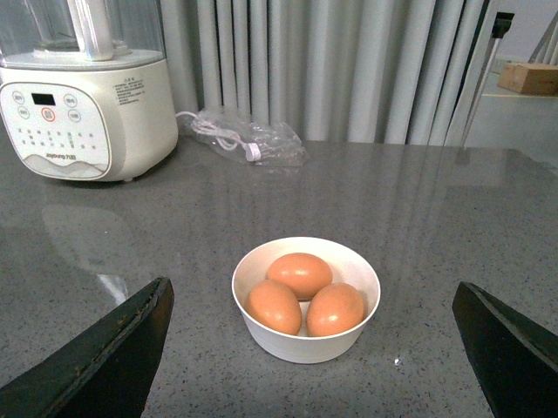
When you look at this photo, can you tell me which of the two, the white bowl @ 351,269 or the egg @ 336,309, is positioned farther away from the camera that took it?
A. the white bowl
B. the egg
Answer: A
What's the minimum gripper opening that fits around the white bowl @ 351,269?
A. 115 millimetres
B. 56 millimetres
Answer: A
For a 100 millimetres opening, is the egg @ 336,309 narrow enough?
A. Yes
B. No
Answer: A
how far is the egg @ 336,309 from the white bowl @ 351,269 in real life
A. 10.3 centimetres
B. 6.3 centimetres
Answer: B
